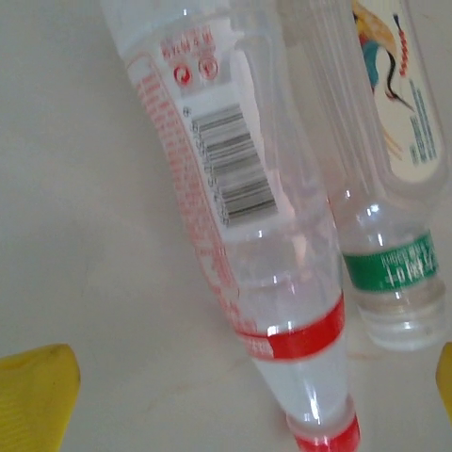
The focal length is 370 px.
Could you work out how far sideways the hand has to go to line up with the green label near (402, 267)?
Around 6.2 cm to the right.
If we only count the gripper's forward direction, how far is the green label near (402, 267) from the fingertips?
Approximately 6.4 cm.
